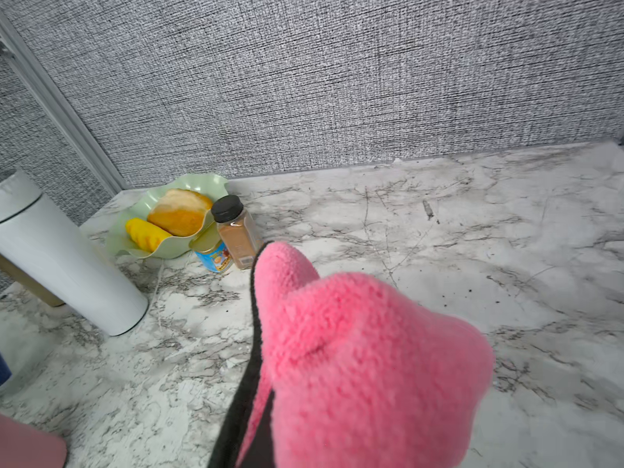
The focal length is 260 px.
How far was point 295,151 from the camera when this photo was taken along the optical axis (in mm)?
597

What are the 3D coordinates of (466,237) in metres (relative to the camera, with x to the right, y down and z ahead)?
(0.217, 0.004, 0.370)

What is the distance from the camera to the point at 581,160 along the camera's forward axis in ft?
1.379

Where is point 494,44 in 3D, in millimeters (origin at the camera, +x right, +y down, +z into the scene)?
(277, -267, 392)

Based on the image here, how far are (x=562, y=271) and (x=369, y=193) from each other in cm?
28.4

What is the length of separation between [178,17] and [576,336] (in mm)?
730

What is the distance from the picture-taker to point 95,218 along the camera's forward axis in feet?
2.279

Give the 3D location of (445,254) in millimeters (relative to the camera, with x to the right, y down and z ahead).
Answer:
(181, 26, 359)

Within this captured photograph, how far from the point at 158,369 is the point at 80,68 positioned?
2.246ft

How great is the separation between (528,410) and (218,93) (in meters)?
0.662

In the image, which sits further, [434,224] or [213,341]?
[434,224]

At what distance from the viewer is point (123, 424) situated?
0.964 feet

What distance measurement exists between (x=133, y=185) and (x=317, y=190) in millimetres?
627

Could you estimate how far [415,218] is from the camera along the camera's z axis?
42.0 centimetres

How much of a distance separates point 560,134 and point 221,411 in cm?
63.2

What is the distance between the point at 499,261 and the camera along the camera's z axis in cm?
33.1

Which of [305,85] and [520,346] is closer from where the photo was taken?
[520,346]

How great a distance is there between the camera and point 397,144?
52.7 centimetres

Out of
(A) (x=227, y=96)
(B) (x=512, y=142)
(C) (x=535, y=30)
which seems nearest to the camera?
(C) (x=535, y=30)

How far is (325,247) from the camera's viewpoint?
16.66 inches

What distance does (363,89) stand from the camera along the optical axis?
482mm

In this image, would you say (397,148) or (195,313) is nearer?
(195,313)

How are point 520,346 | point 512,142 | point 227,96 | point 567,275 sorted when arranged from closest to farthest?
point 520,346
point 567,275
point 512,142
point 227,96
